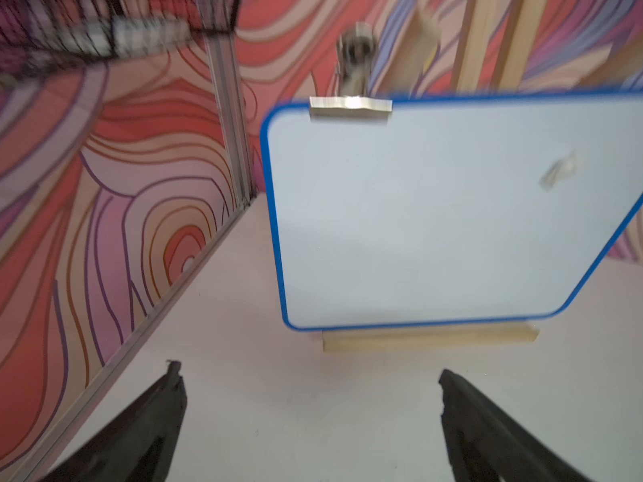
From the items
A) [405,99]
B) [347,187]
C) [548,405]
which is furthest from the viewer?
[548,405]

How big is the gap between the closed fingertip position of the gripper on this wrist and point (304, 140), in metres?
0.13

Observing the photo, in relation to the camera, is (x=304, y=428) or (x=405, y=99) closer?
(x=405, y=99)

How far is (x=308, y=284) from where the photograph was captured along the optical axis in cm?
23.9

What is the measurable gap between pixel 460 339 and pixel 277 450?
205mm

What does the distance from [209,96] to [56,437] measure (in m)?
0.44

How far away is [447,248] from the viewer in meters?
0.23

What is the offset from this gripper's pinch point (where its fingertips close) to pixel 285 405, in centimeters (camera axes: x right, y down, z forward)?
(-3.2, 10.3, 17.2)

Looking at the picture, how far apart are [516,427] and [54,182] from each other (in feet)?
1.14

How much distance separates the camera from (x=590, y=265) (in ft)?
0.85

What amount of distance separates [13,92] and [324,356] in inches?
13.83

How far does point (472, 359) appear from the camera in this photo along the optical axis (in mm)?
309

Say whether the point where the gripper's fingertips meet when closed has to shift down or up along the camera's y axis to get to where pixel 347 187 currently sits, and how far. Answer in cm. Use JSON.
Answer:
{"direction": "up", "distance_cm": 8.5}

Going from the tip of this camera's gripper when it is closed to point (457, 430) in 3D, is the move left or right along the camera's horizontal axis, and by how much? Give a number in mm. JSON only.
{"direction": "right", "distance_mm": 47}

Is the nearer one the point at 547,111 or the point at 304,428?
the point at 547,111

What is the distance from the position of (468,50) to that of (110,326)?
43.1 cm

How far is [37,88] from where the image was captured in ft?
0.68

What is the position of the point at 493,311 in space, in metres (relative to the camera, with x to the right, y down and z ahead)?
(0.172, 0.066, 0.280)

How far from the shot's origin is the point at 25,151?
0.683 ft

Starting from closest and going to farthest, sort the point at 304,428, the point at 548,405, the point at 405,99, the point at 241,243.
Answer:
the point at 405,99, the point at 304,428, the point at 548,405, the point at 241,243

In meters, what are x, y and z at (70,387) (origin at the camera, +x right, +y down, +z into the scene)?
(-0.267, 0.145, 0.273)

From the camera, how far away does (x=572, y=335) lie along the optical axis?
0.33m

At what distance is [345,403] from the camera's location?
0.27 meters

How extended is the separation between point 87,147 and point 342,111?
26.2cm

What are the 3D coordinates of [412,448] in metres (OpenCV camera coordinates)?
(0.081, 0.174, 0.248)

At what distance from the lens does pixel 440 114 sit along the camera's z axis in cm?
17.0

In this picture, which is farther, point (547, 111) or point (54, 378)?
point (54, 378)
